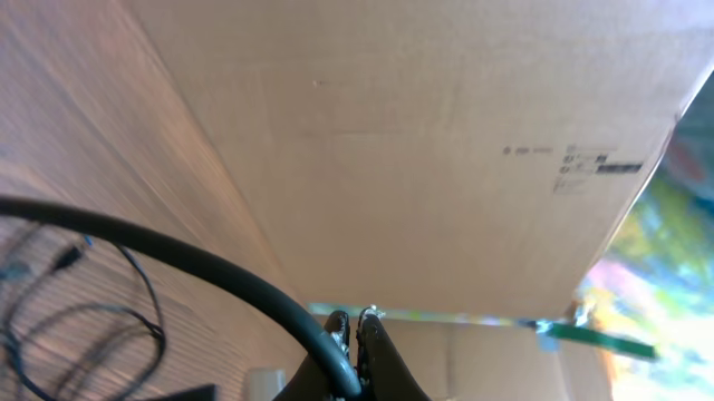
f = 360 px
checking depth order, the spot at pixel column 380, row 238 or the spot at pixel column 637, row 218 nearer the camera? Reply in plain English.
Of the spot at pixel column 380, row 238 and the spot at pixel column 637, row 218, the one in front from the camera's view is the spot at pixel column 380, row 238.
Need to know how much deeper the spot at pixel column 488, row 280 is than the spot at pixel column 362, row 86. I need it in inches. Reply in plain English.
The depth gap between the spot at pixel column 362, row 86 and the farther spot at pixel column 488, row 280 is 15.5 in.
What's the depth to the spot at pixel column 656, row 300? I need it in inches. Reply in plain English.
From the viewpoint of this photo, the spot at pixel column 656, row 300 is 42.8 in away.
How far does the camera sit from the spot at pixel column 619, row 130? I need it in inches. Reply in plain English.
From the viewpoint of this photo, the spot at pixel column 619, row 130 is 21.6 in away.
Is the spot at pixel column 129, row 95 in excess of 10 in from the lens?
Yes.
